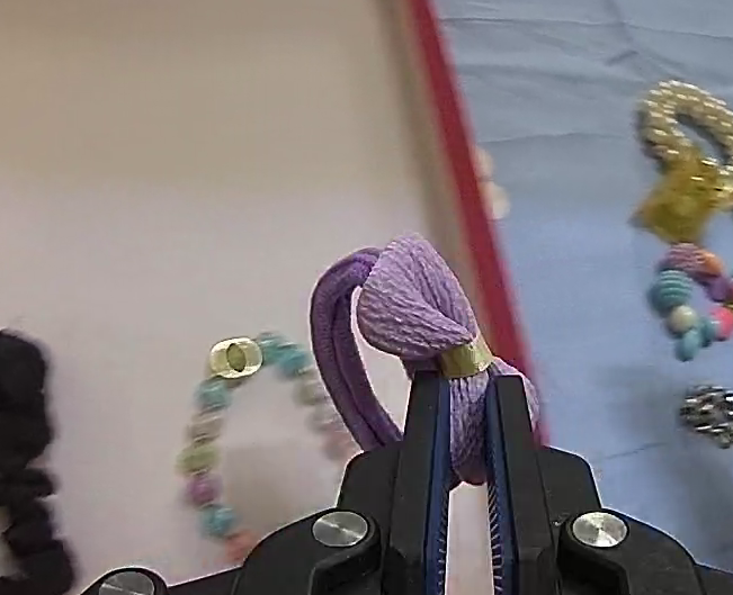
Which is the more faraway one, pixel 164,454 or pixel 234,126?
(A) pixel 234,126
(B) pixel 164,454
(A) pixel 234,126
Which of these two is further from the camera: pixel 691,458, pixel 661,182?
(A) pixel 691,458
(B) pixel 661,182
(B) pixel 661,182
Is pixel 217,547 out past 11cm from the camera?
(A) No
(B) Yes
(B) Yes
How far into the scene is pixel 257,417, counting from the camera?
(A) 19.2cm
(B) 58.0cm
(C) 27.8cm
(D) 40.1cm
(A) 19.2cm
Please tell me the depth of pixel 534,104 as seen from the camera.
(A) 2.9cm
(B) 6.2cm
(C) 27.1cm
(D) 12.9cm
(C) 27.1cm
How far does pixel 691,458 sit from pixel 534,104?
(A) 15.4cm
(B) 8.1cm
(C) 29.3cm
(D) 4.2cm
(A) 15.4cm
